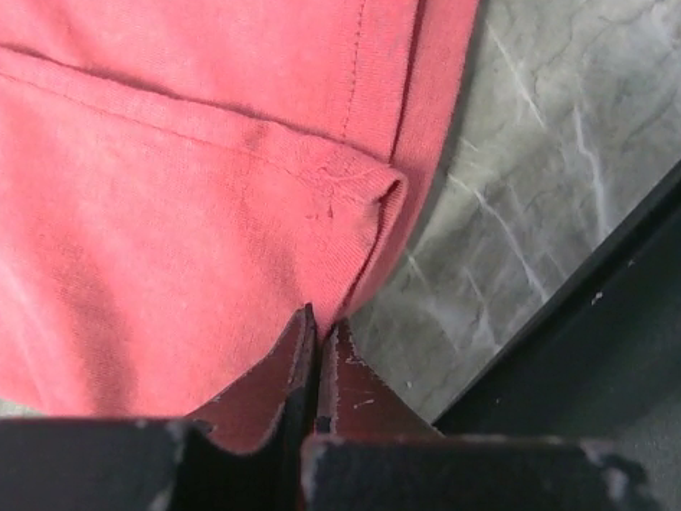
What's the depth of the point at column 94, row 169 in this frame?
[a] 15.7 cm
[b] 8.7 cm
[a]
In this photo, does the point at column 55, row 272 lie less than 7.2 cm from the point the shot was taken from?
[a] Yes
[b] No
[b]
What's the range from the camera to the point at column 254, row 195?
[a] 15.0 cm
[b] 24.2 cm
[a]
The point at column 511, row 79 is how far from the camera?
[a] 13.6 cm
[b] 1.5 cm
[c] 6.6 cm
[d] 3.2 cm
[a]
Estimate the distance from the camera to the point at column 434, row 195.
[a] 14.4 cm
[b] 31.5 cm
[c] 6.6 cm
[a]
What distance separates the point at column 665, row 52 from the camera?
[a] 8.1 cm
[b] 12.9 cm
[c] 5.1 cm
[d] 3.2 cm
[b]
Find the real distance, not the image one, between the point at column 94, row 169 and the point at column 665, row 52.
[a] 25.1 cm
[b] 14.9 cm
[b]
